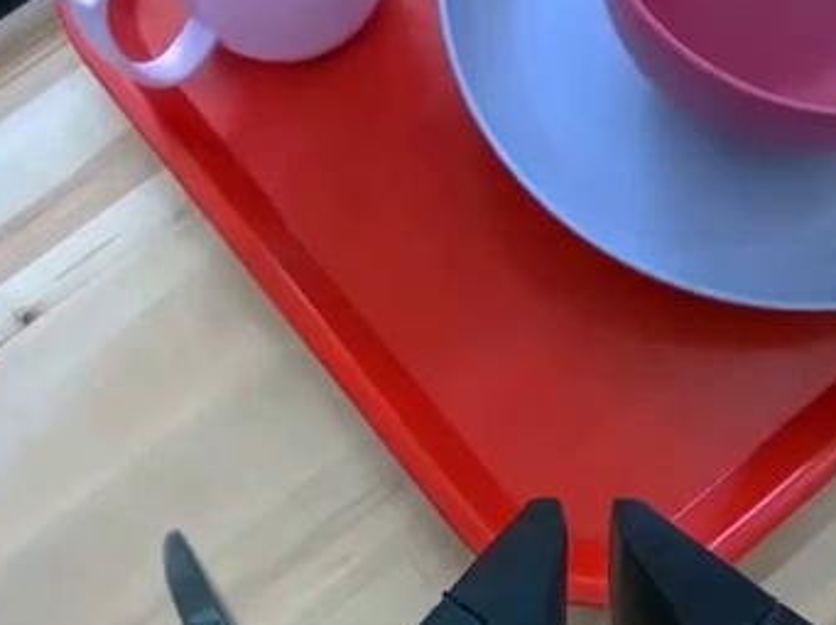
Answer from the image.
Which sideways move, left or right, gets the gripper away from the pink bowl at (x=815, y=50)?
A: right B: left

B

Would the fingertips overshoot the level of the pink bowl at (x=815, y=50) were the gripper moved 5.9 in forward along its axis?
A: No B: Yes

A

